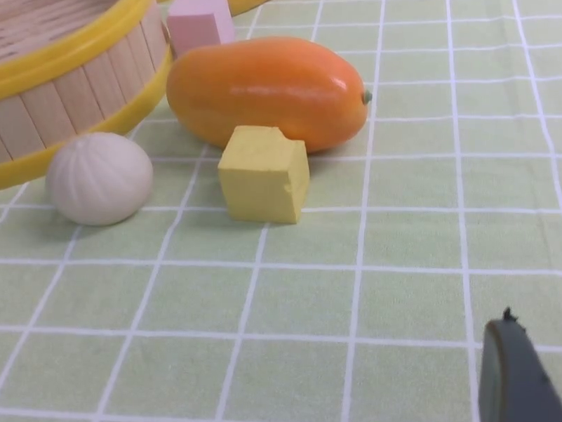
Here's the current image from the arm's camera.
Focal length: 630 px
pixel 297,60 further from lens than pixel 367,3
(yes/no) no
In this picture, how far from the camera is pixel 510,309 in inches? About 10.5 in.
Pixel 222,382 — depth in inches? I'd estimate 10.4 in.
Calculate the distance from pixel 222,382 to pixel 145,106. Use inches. It's about 8.2 in.
